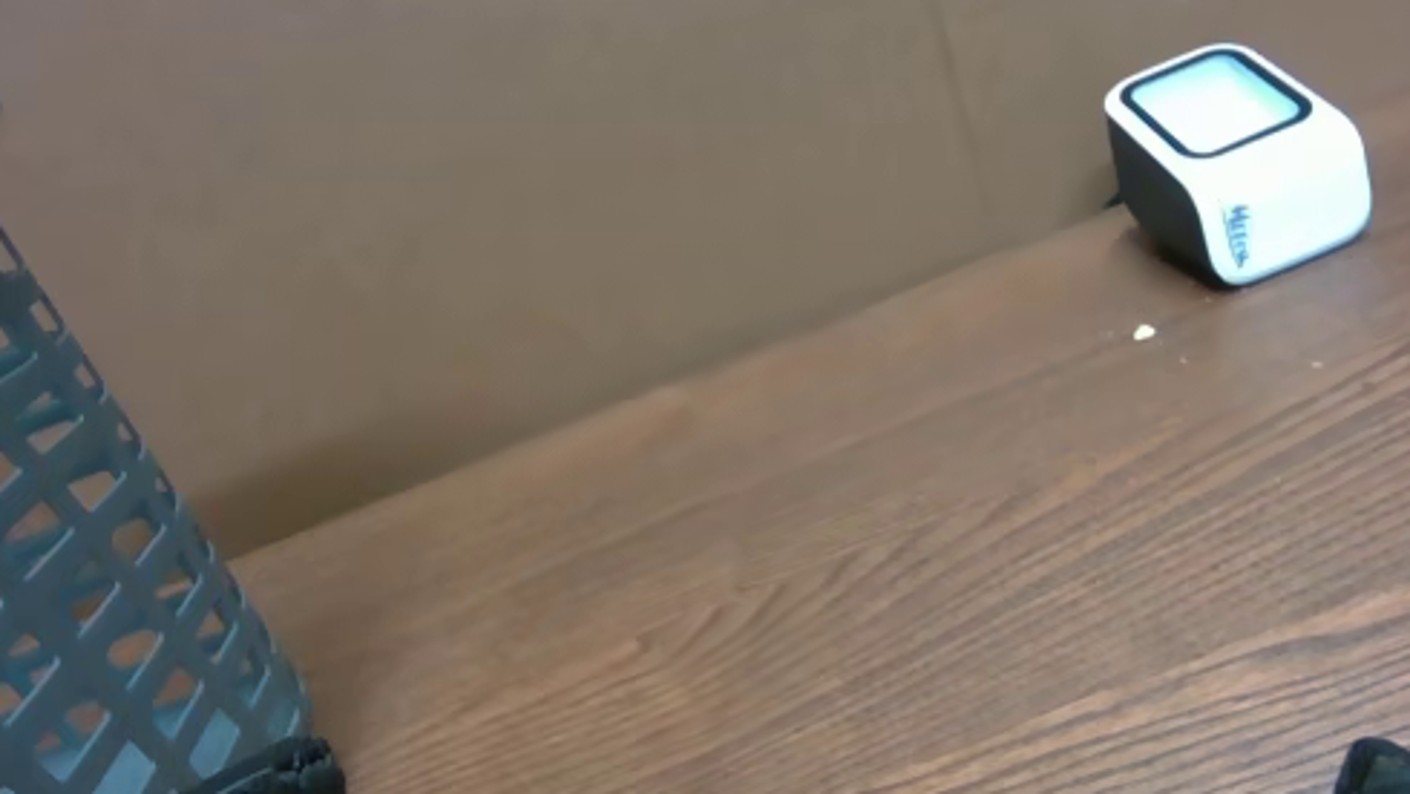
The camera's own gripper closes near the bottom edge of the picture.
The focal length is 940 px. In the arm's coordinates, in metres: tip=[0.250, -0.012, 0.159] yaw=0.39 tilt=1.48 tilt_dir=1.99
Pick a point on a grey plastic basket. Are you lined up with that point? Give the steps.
Grey plastic basket: at (44, 573)
Going straight down, the gripper lands: below the picture
Error right in the picture ≈ -0.233 m
Error up in the picture ≈ 0.139 m
Picture right, in the arm's axes = (cos(yaw), sin(yaw)) = (cos(0.39), sin(0.39)) = (0.925, 0.380)
Picture up, in the arm's axes = (-sin(yaw), cos(yaw)) = (-0.380, 0.925)
Move = error right * picture right + error up * picture up = -0.233 * (0.925, 0.380) + 0.139 * (-0.380, 0.925) = (-0.268, 0.040) m
Target = tip + move = (0.250, -0.012) + (-0.268, 0.040) = (-0.018, 0.028) m
Length of the move = sqrt((-0.268)^2 + 0.040^2) = 0.271 m
Lined up (within 0.02 m)? 0.271 >= 0.02, so no
